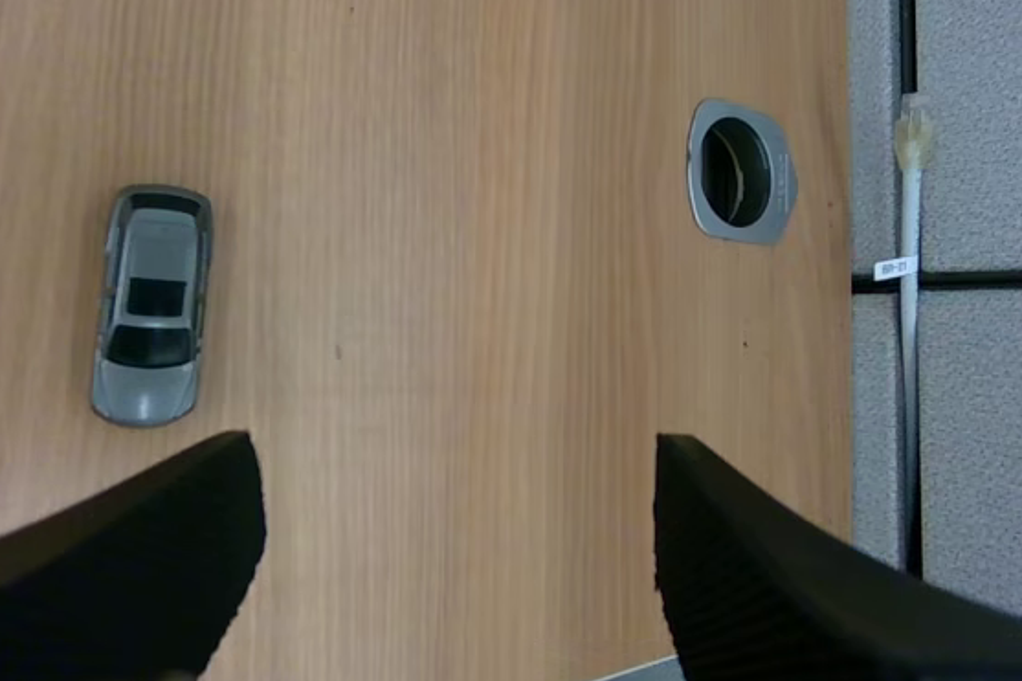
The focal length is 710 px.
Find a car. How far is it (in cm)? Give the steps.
Location: (151, 303)
Edges: (141, 427), (164, 186)
Size in pixels = sqrt((164 - 141)^2 + (427 - 186)^2) = 242 px
Physical size ≈ 6.8 cm
Depth = focal length * physical size / size in pixels = 710 * 6.8 / 242 = 20.0 cm
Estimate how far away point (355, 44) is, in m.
0.253
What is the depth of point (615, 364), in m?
0.315
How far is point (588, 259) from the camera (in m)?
0.309
